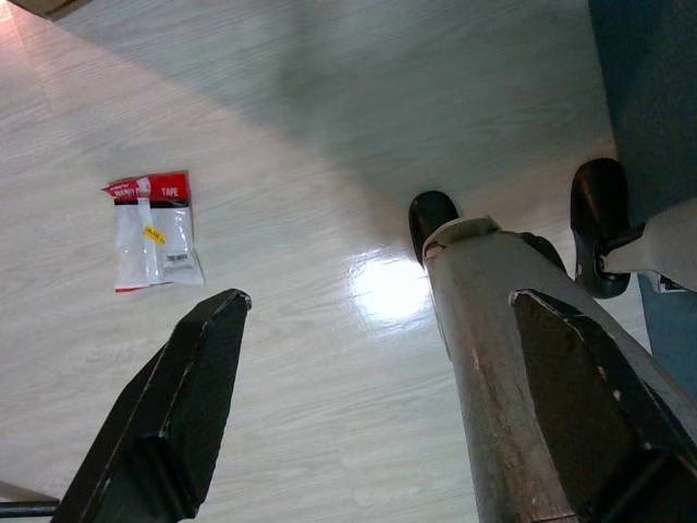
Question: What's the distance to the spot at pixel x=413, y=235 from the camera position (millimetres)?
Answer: 603 millimetres

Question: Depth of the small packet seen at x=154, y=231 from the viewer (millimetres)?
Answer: 629 millimetres

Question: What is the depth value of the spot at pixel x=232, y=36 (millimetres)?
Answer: 569 millimetres

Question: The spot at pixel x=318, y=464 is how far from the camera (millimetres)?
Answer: 720 millimetres

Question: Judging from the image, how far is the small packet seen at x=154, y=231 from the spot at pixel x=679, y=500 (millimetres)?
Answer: 657 millimetres

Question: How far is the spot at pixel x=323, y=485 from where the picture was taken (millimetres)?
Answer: 729 millimetres

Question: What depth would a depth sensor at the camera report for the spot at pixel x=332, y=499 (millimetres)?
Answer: 735 millimetres

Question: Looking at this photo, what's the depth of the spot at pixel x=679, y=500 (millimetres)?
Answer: 67 millimetres

